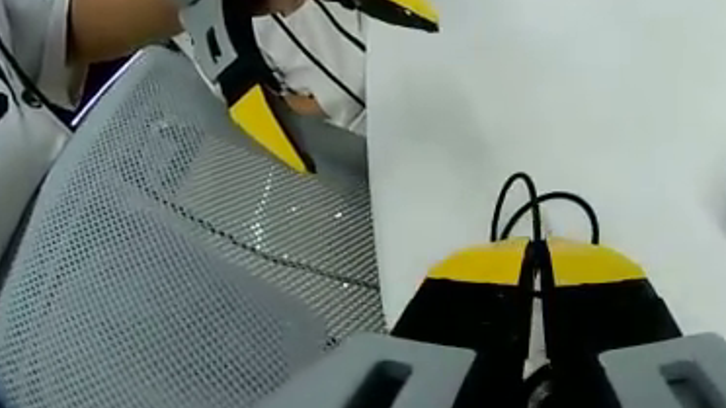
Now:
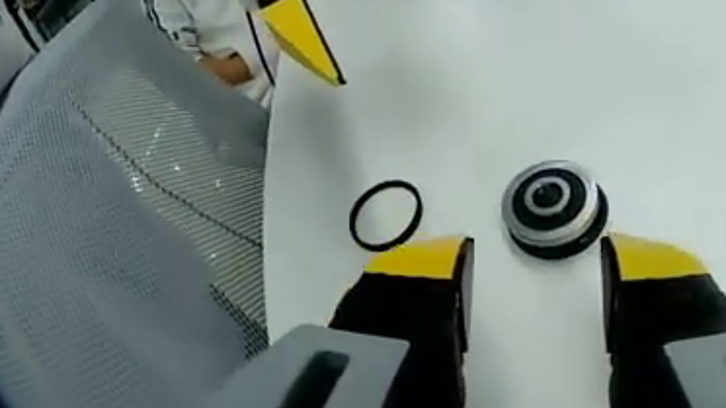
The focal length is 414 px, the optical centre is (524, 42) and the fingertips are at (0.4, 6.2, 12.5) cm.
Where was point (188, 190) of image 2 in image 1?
[300, 233]
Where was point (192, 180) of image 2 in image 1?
[309, 218]
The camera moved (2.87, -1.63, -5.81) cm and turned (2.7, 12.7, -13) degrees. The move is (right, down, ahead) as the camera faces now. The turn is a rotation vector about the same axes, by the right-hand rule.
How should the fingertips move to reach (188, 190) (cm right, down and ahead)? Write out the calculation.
In image 1: (300, 233)
Lens distortion: too large to triangulate
Estimated depth: about 19.8 cm
Right of the camera: about -22.9 cm
Down from the camera: about 10.1 cm
From the fingertips = (right, down, depth) - fingertips = (-22.9, 10.1, 19.8) - (0.4, 6.2, 12.5) = (-23.3, 3.9, 7.3) cm
Between the fingers? no
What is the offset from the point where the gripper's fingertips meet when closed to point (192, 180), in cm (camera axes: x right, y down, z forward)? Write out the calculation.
In image 1: (309, 218)
Lens distortion: too large to triangulate
Estimated depth: about 20.5 cm
Right of the camera: about -23.0 cm
Down from the camera: about 9.6 cm
From the fingertips = (right, down, depth) - fingertips = (-23.0, 9.6, 20.5) - (0.4, 6.2, 12.5) = (-23.4, 3.4, 8.0) cm
Between the fingers? no
